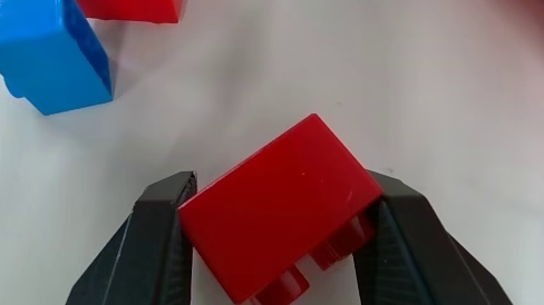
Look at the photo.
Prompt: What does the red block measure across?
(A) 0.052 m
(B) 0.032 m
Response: (B)

